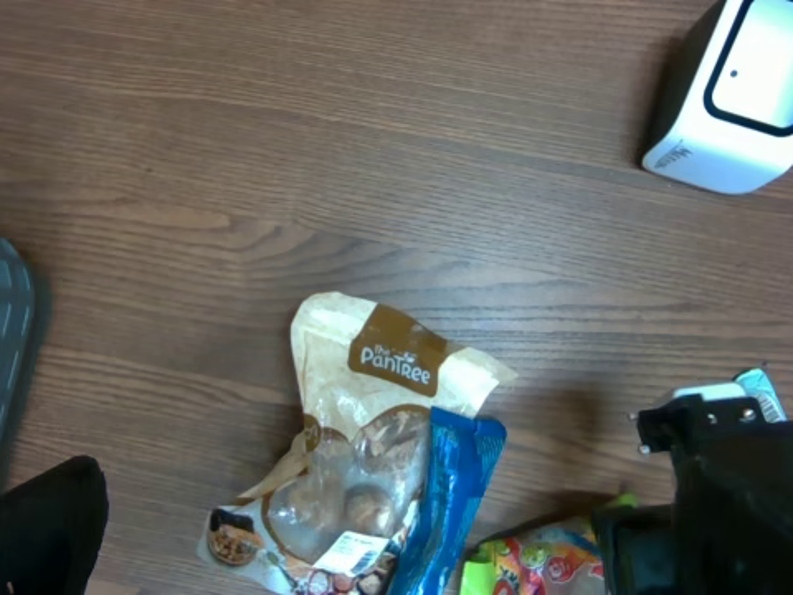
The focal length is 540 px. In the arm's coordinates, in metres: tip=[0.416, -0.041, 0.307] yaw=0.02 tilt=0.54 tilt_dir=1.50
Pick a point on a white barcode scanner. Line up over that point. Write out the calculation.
White barcode scanner: at (764, 55)
Where the gripper would land: (359, 383)
Error right in the image: about 0.265 m
Error up in the image: about 0.219 m
Image right, in the arm's axes = (cos(yaw), sin(yaw)) = (cos(0.02), sin(0.02)) = (1.000, 0.020)
Image up, in the arm's axes = (-sin(yaw), cos(yaw)) = (-0.020, 1.000)
Move = error right * image right + error up * image up = 0.265 * (1.000, 0.020) + 0.219 * (-0.020, 1.000) = (0.261, 0.224) m
Target = tip + move = (0.416, -0.041) + (0.261, 0.224) = (0.677, 0.183) m
Length of the move = sqrt(0.261^2 + 0.224^2) = 0.344 m
Already lined up (within 0.02 m)? 0.344 >= 0.02, so no
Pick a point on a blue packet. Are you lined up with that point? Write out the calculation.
Blue packet: at (466, 438)
Where the gripper would land: (359, 383)
Error right in the image: about 0.076 m
Error up in the image: about -0.040 m
Image right, in the arm's axes = (cos(yaw), sin(yaw)) = (cos(0.02), sin(0.02)) = (1.000, 0.020)
Image up, in the arm's axes = (-sin(yaw), cos(yaw)) = (-0.020, 1.000)
Move = error right * image right + error up * image up = 0.076 * (1.000, 0.020) + (-0.040) * (-0.020, 1.000) = (0.077, -0.038) m
Target = tip + move = (0.416, -0.041) + (0.077, -0.038) = (0.493, -0.079) m
Length of the move = sqrt(0.077^2 + (-0.038)^2) = 0.086 m
Lined up (within 0.02 m)? 0.086 >= 0.02, so no
